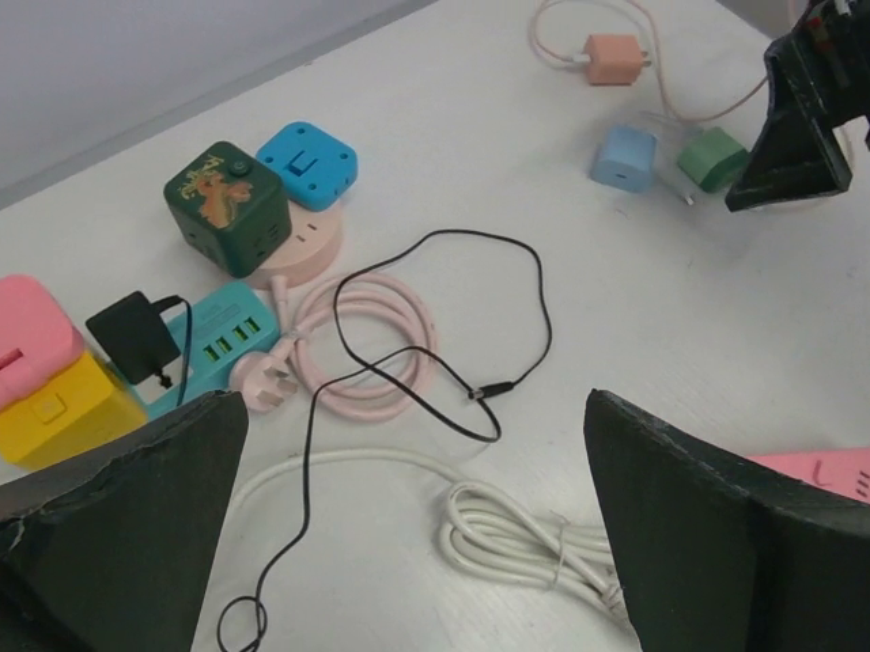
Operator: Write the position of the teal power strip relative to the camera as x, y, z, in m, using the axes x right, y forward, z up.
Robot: (-0.120, 0.371, -0.005)
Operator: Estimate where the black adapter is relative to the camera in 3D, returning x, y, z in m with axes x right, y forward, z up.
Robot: (-0.157, 0.325, -0.003)
